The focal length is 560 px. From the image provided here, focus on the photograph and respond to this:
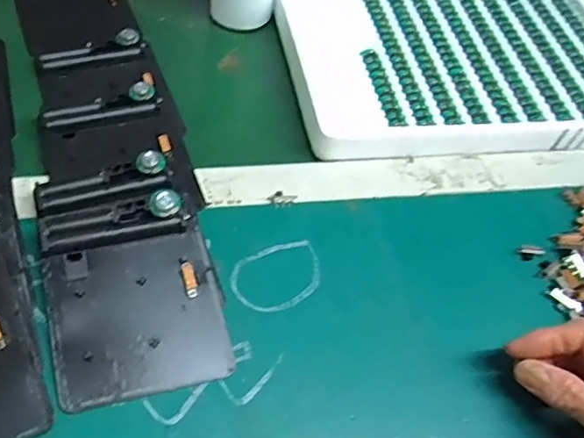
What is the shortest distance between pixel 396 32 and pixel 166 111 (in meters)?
0.240

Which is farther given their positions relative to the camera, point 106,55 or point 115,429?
point 106,55

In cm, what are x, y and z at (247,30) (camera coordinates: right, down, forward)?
(-4.6, -19.0, 56.6)

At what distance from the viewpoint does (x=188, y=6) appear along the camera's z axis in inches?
22.78

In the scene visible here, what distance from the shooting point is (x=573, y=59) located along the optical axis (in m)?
0.575

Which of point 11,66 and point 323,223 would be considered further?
point 11,66

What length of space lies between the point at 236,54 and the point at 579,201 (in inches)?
12.60

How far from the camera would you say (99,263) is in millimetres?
363

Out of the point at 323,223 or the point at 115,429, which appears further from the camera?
the point at 323,223

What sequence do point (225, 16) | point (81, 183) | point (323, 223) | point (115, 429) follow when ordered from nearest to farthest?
point (115, 429) → point (81, 183) → point (323, 223) → point (225, 16)

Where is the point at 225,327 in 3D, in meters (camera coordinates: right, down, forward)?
(-0.044, 0.072, 0.367)

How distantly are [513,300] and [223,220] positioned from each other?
21.6 cm

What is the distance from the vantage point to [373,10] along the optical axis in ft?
1.902

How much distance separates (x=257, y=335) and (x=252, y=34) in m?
0.331

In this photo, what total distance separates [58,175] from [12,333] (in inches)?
5.48

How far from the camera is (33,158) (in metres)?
0.427

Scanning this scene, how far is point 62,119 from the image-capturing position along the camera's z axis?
0.432 metres

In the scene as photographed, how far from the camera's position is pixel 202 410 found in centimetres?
33.6

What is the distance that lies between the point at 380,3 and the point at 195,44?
0.191 metres

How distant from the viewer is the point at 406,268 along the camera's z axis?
1.416 ft

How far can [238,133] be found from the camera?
1.655 feet

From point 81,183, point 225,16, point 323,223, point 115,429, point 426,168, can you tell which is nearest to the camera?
point 115,429

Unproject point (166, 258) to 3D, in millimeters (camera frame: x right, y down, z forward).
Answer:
(-86, 27, 374)
